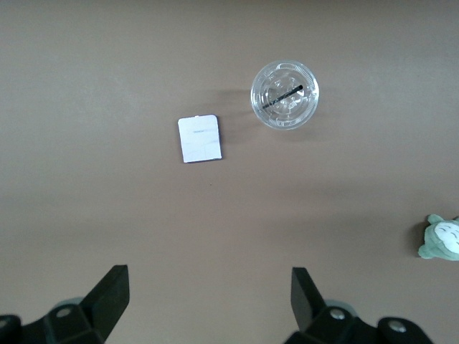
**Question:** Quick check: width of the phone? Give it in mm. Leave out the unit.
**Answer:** 76

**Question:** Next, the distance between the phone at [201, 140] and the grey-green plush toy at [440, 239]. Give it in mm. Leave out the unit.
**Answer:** 497

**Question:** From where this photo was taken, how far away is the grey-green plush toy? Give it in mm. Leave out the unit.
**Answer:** 526

